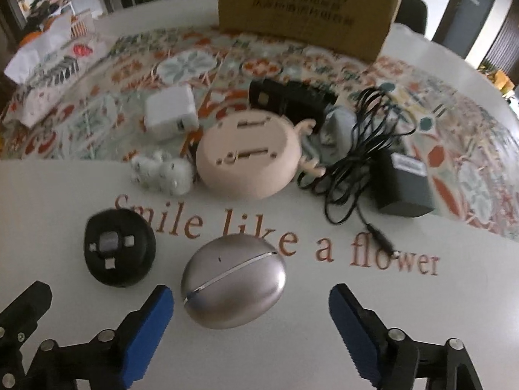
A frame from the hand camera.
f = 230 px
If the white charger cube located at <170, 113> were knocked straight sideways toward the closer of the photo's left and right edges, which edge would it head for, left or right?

left

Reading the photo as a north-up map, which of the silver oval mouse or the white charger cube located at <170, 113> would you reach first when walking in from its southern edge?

the silver oval mouse

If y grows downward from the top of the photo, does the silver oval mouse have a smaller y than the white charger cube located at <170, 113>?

no

